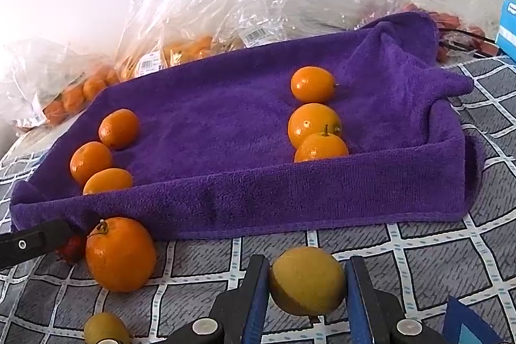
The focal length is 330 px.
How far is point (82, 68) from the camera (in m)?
0.396
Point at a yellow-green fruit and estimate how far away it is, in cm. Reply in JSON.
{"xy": [305, 279], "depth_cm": 10.4}
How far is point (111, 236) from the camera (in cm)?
14.9
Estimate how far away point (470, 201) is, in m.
0.162
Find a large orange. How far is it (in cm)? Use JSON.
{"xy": [119, 246], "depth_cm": 14.9}
